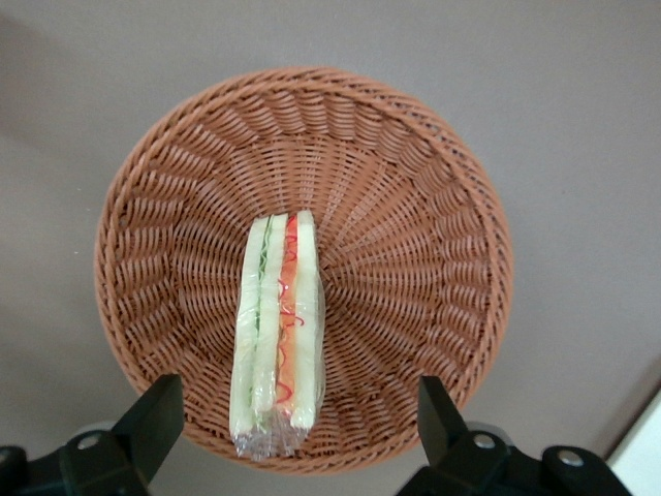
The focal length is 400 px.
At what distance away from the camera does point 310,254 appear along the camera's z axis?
270 millimetres

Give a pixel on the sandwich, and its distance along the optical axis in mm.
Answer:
[278, 330], 241 mm

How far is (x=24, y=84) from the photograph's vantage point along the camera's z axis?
0.313 meters

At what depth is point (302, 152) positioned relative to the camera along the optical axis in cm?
30.6

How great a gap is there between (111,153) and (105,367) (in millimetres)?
186

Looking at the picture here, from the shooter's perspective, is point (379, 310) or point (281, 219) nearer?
point (281, 219)

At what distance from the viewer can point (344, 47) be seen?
30.4 cm

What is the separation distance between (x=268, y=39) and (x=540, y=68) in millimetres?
210

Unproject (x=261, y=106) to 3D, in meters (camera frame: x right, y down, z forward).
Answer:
(-0.049, -0.101, 0.276)

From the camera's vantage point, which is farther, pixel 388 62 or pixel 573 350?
pixel 573 350

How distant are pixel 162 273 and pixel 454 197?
0.232 metres

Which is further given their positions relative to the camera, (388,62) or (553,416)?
(553,416)

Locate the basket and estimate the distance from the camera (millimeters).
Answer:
(412,258), 315 millimeters

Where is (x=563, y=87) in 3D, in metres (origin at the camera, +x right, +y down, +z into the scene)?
(0.178, -0.128, 0.307)

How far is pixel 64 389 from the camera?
0.357m

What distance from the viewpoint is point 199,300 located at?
328 millimetres

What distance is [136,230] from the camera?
291mm

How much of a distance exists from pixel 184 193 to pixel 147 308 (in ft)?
0.307

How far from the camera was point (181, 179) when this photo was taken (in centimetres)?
29.8
